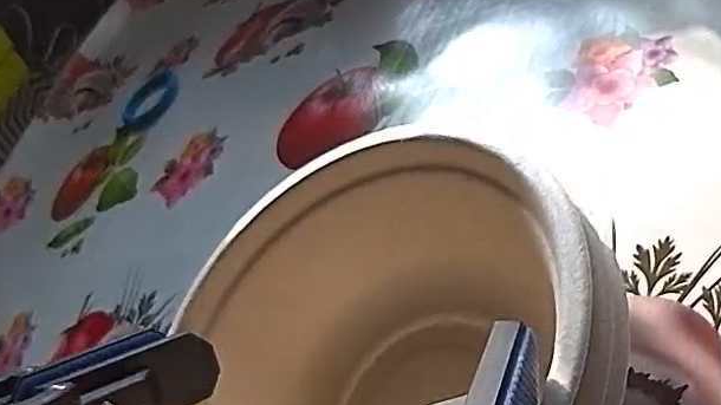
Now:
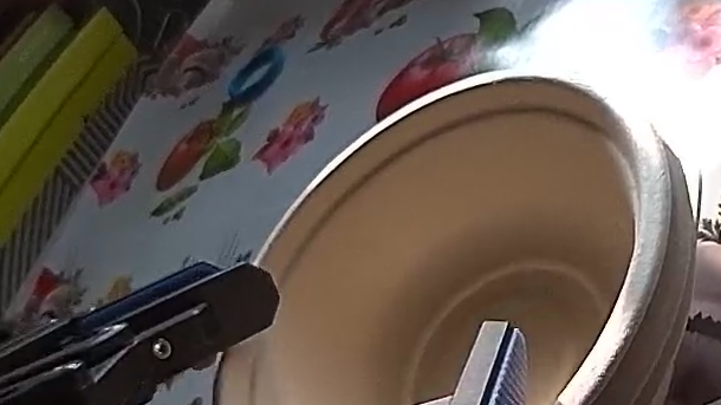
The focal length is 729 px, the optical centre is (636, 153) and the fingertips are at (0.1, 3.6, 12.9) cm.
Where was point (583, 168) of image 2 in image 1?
[496, 227]
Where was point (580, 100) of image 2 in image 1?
[492, 163]
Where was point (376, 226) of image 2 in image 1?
[290, 283]
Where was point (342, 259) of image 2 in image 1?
[261, 312]
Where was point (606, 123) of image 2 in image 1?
[519, 188]
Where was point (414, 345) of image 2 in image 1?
[338, 395]
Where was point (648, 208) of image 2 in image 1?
[568, 265]
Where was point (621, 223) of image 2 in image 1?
[537, 283]
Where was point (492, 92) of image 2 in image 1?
[402, 149]
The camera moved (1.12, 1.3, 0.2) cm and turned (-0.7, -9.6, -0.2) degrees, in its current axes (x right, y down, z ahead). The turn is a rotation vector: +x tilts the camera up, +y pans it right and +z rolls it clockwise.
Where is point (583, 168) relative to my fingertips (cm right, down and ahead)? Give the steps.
In image 1: (496, 227)
Lens distortion: small
Without the rotation = (496, 227) rotated by (0.7, 9.6, 0.2) degrees = (620, 216)
Shift in y = 216 - 168 = 48 px
Pixels from centre = 216 - 153 = 63 px
Depth = (focal length * move down - pixels from centre * move ahead) / shift = (729 * 1.3 - 63 * 0.2) / 48 = (947.7 - 12.6) / 48 = 935.1 / 48 = 19.5 cm
Right of the camera = (x - centre x) * depth / focal length = (583 - 636) * 19.5 / 729 = -1.4 cm
Down from the camera = (y - centre y) * depth / focal length = (168 - 153) * 19.5 / 729 = 0.4 cm
Offset = (right, down, depth) - fingertips = (-1.4, 0.4, 19.5) - (0.1, 3.6, 12.9) = (-1.5, -3.2, 6.6) cm
Would closing now pinch that exact spot? no
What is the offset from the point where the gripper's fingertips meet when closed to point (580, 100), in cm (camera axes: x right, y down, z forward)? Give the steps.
In image 1: (492, 163)
Lens distortion: small
Without the rotation = (492, 163) rotated by (0.7, 9.6, 0.2) degrees = (616, 154)
Shift in y = 154 - 100 = 54 px
Pixels from centre = 154 - 153 = 1 px
Depth = (focal length * move down - pixels from centre * move ahead) / shift = (729 * 1.3 - 1 * 0.2) / 54 = (947.7 - 0.2) / 54 = 947.5 / 54 = 17.5 cm
Right of the camera = (x - centre x) * depth / focal length = (580 - 636) * 17.5 / 729 = -1.3 cm
Down from the camera = (y - centre y) * depth / focal length = (100 - 153) * 17.5 / 729 = -1.3 cm
Offset = (right, down, depth) - fingertips = (-1.3, -1.3, 17.5) - (0.1, 3.6, 12.9) = (-1.4, -4.9, 4.6) cm
Would closing now pinch that exact spot? no
